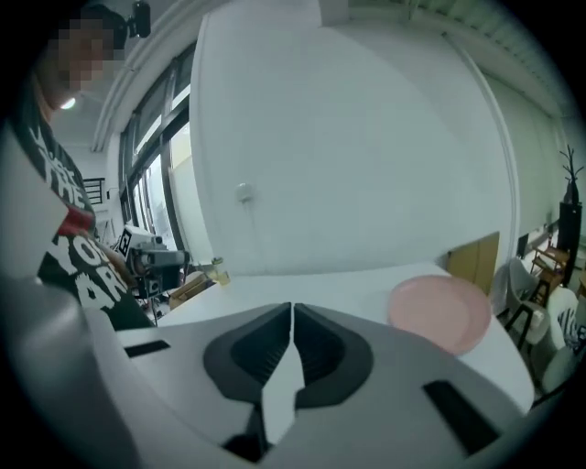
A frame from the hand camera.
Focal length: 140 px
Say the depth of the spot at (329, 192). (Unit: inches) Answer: Roughly 25.4 inches from the viewpoint.
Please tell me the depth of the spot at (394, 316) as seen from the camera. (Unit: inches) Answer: The depth is 11.8 inches.
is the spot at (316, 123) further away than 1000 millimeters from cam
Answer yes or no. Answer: no
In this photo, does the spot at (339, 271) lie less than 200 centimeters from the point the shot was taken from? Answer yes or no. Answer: yes
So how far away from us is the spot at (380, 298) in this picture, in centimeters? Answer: About 38.8 centimeters from the camera.
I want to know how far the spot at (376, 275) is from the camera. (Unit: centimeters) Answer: Estimated at 51.6 centimeters.
